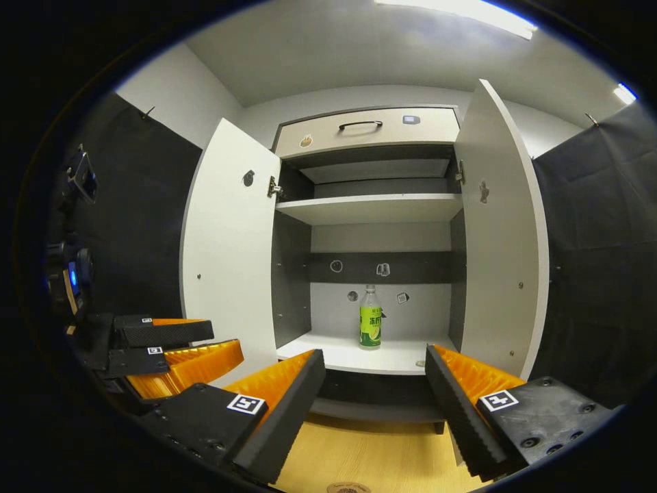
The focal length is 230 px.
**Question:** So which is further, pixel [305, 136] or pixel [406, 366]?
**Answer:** pixel [305, 136]

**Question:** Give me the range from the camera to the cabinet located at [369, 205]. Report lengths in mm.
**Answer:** 515 millimeters

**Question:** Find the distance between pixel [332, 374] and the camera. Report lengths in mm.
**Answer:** 737 millimeters

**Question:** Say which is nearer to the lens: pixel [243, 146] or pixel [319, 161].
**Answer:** pixel [243, 146]

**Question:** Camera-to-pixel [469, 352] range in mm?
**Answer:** 302 millimeters

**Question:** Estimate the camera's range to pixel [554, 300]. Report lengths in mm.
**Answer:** 558 millimeters

